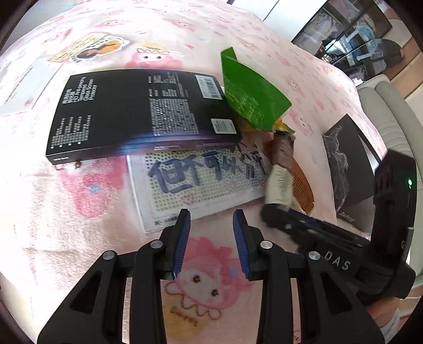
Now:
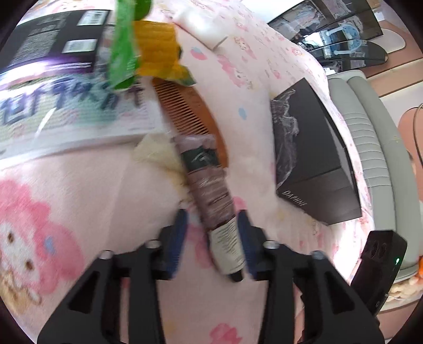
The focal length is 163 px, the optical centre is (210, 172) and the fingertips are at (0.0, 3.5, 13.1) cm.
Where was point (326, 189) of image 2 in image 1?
[369, 207]
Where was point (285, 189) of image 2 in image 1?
[341, 211]
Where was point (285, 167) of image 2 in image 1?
[340, 195]
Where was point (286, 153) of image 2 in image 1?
[340, 184]
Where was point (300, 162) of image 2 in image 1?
[351, 190]
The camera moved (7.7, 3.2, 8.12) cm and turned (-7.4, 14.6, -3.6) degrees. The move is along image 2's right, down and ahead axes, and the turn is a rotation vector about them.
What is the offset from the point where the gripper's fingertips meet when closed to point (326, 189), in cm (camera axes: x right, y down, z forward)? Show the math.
Same point in image 1: (369, 207)
Lens distortion: too large to triangulate
Depth by eye ≈ 20.0 cm
Right of the camera ≈ 17.7 cm
Down from the camera ≈ 2.5 cm
Offset = (right, down, depth) - fingertips = (17.7, 2.5, 20.0) - (0.0, 3.5, 13.1) = (17.7, -1.0, 6.9) cm
Between the fingers? no
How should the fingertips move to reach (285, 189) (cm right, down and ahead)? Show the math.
Same point in image 1: (341, 211)
Lens distortion: too large to triangulate
Depth by eye ≈ 22.2 cm
Right of the camera ≈ 11.2 cm
Down from the camera ≈ 2.5 cm
Offset = (right, down, depth) - fingertips = (11.2, 2.5, 22.2) - (0.0, 3.5, 13.1) = (11.2, -1.0, 9.1) cm
Between the fingers? no
